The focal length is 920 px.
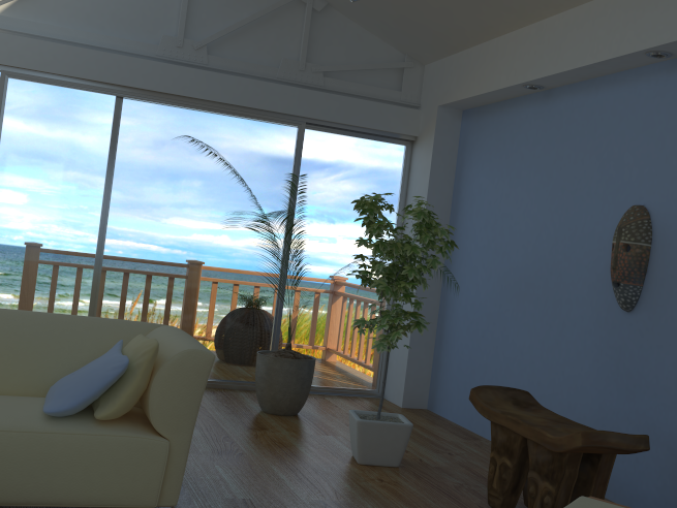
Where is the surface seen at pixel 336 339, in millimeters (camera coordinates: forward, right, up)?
(6885, -13, -638)

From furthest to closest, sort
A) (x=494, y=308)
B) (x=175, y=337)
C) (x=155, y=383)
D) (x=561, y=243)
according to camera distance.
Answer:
(x=494, y=308) > (x=561, y=243) > (x=175, y=337) > (x=155, y=383)

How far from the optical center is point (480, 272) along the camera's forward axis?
6.11m

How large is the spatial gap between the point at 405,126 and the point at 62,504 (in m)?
4.31

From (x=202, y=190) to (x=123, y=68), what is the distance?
0.97 m

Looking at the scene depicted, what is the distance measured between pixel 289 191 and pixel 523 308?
1.73 metres

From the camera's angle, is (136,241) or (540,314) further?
(136,241)

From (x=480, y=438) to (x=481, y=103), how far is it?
89.4 inches

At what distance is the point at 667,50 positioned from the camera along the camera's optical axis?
426 centimetres

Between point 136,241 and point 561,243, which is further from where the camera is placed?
point 136,241

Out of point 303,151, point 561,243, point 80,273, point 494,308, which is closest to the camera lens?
point 561,243

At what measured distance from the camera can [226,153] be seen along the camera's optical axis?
257 inches

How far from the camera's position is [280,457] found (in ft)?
15.2

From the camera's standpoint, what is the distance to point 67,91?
618cm

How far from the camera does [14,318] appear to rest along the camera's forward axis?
3895mm

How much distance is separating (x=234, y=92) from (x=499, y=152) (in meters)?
1.90

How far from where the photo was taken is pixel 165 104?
6379 mm

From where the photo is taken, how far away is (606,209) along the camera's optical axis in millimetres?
4800

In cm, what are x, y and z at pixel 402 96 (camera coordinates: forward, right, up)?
(689, 48, 119)

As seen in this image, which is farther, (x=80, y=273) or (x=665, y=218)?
(x=80, y=273)

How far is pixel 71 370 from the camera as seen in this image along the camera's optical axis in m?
3.85

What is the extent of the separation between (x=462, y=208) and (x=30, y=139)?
2956 mm

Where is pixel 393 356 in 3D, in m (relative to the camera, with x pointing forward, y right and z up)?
(6.87, 0.41, -0.77)
